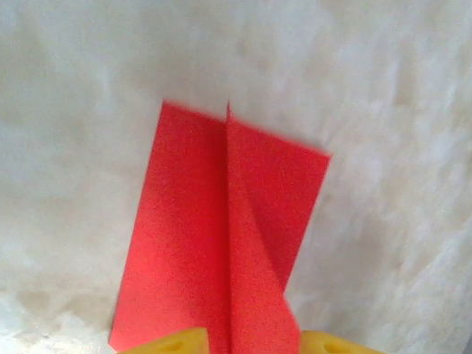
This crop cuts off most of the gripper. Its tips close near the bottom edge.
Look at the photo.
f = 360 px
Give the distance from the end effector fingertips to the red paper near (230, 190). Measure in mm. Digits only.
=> 79
